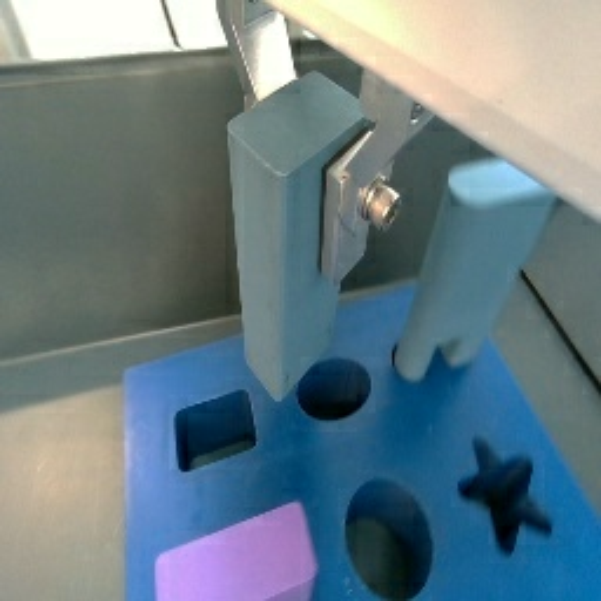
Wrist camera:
[INFO] the spot at [289, 163]/the spot at [552, 538] closer to camera: the spot at [289, 163]
[INFO] the spot at [97, 247]/the spot at [339, 125] closer to camera: the spot at [339, 125]
[INFO] the spot at [341, 531]/the spot at [73, 501] closer to camera: the spot at [341, 531]
